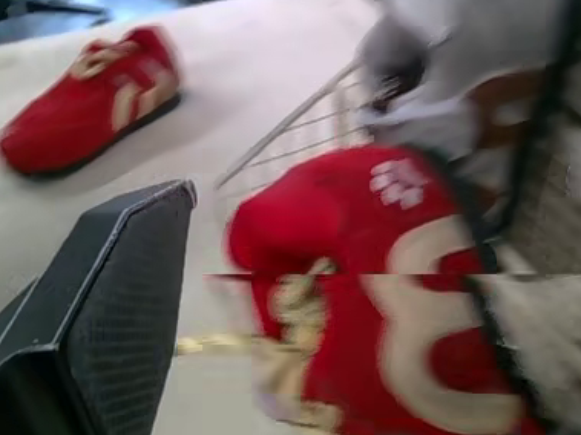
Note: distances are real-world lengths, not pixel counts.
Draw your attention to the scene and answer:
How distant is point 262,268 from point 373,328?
0.132 feet

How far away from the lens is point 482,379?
0.490 ft

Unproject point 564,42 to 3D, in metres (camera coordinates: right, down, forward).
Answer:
(0.092, -0.059, 0.191)

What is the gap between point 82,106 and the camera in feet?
1.550

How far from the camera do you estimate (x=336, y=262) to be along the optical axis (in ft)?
0.565

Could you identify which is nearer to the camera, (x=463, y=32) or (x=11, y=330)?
(x=11, y=330)

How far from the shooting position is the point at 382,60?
21.4 cm

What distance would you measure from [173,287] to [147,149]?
42.2 cm

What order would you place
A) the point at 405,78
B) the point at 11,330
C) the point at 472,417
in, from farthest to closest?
1. the point at 405,78
2. the point at 472,417
3. the point at 11,330

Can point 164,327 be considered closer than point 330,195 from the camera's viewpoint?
Yes

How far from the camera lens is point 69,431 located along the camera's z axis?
6.7 cm

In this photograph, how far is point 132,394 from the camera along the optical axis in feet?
0.252

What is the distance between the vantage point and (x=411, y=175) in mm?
181

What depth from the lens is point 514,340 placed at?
5.91 inches

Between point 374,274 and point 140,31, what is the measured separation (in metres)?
0.420

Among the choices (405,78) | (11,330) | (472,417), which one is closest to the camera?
(11,330)

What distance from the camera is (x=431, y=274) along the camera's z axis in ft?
0.523

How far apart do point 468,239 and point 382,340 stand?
0.128 feet

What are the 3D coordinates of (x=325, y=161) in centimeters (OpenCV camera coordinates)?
(1.1, -1.8, 18.7)

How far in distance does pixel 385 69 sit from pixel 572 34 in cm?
6.6

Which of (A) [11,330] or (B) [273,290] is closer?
(A) [11,330]

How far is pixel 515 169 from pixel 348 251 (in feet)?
0.315

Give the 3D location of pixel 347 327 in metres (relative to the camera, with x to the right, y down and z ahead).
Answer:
(0.015, 0.029, 0.162)
